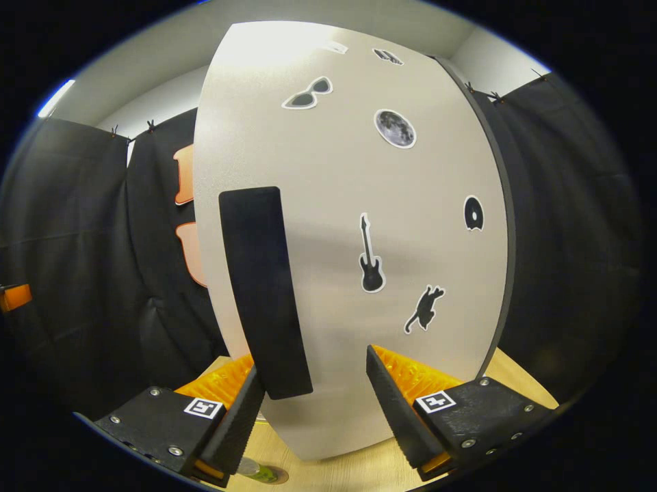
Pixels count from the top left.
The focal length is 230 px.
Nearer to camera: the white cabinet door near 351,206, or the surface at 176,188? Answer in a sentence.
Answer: That's the white cabinet door near 351,206.
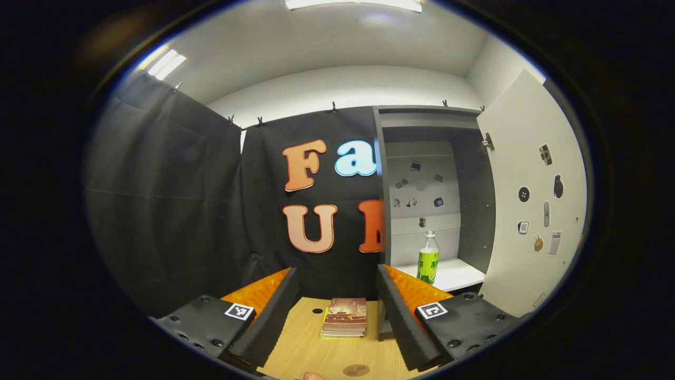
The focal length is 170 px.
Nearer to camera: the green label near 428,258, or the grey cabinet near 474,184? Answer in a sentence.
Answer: That's the green label.
